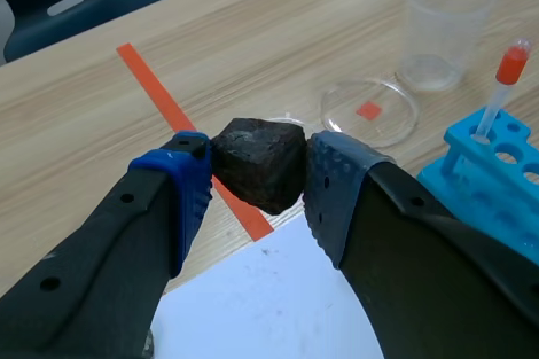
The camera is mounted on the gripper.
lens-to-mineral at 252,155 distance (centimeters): 13
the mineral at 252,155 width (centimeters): 3
